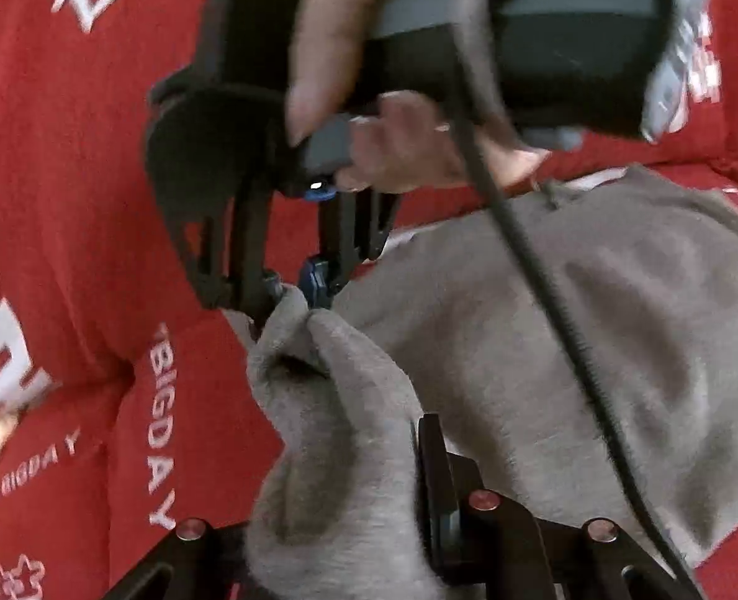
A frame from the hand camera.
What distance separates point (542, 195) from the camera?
296 millimeters.

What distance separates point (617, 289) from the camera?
199 millimeters.

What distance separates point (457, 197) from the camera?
303 millimeters.

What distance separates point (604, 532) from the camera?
59 millimeters.

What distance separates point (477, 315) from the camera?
245 millimeters.

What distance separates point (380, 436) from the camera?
98 millimeters.

